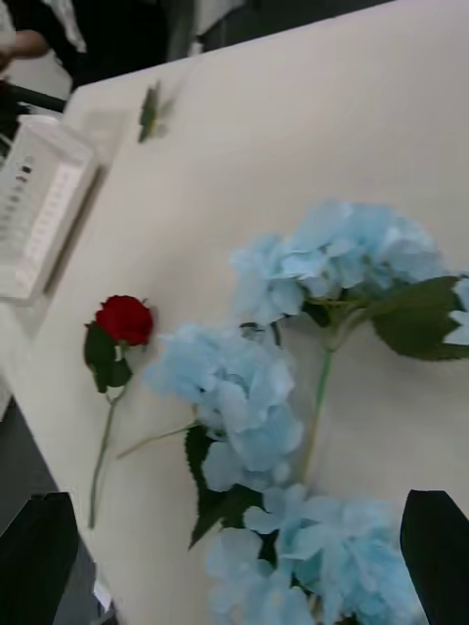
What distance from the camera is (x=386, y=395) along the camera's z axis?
29.7 centimetres

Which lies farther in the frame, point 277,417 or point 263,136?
point 263,136

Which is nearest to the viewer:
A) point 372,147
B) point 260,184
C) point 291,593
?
point 291,593

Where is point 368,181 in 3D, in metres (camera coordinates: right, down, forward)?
(0.130, -0.124, 0.355)

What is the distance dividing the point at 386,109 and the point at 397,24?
0.320 ft

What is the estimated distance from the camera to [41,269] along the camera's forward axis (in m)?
0.766

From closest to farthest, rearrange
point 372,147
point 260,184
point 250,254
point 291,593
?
point 291,593, point 250,254, point 372,147, point 260,184

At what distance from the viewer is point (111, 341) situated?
494mm

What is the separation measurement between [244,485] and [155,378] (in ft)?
0.375

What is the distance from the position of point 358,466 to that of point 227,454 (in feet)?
0.337

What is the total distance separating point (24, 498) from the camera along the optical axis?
2.225m

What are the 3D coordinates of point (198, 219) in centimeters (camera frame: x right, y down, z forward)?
(-4.1, -12.8, 51.9)

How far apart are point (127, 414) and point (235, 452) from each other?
0.812 ft

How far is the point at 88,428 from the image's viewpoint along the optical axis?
569mm

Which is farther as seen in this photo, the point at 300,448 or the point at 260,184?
the point at 260,184

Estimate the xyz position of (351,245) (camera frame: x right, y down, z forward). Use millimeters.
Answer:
(79, -44, 249)

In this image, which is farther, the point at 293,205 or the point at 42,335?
the point at 42,335

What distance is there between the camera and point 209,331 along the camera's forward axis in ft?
1.148

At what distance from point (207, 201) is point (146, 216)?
0.144 metres

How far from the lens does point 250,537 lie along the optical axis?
26.6cm

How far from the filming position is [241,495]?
0.976 feet

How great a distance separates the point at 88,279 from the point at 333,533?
1.945ft

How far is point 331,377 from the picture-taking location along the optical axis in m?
0.331
